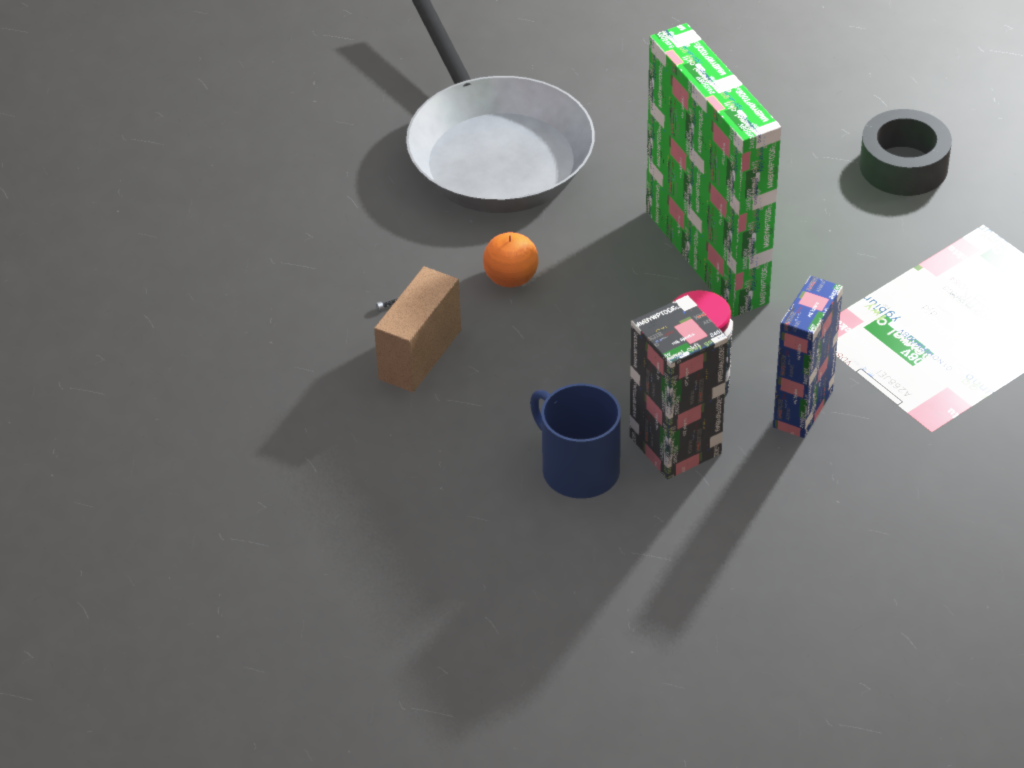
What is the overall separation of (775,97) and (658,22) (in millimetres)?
219

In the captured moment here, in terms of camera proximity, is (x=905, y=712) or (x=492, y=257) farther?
(x=492, y=257)

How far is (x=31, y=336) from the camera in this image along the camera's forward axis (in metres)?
3.151

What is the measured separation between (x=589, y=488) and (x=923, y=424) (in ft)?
1.322

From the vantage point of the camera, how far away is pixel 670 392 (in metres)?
2.864

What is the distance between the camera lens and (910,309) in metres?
3.149

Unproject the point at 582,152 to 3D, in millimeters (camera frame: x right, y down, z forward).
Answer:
(90, -295, 3324)

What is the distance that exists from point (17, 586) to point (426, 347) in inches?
21.65

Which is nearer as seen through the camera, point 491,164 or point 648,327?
point 648,327

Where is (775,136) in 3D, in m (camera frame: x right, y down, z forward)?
(0.300, -0.282, 2.965)

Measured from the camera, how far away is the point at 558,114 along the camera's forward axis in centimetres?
338.4

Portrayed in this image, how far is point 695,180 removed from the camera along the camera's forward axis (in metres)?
3.104

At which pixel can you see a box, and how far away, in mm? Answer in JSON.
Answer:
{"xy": [711, 168], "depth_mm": 3050}

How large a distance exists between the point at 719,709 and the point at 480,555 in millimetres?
333

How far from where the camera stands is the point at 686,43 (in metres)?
3.066

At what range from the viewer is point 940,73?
11.335ft

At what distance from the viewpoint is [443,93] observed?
3.382 meters
